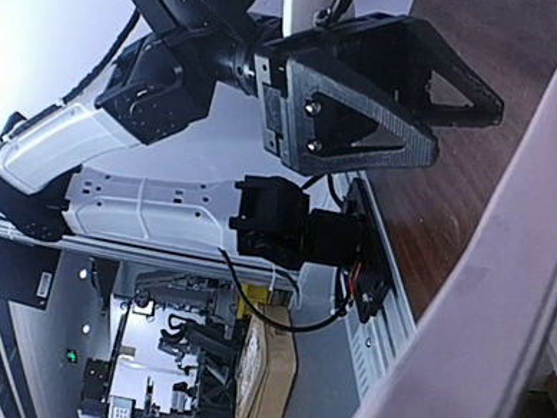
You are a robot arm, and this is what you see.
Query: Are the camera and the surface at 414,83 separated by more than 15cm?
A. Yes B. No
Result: A
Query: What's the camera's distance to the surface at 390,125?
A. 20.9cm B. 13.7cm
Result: A
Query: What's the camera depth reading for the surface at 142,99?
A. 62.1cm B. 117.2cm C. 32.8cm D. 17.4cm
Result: C
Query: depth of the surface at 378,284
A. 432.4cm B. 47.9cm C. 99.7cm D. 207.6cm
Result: B
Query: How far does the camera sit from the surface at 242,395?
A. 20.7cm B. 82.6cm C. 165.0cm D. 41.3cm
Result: B
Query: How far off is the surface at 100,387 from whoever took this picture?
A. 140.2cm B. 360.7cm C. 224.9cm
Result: B
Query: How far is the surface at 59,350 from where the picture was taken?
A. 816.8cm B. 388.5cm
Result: B
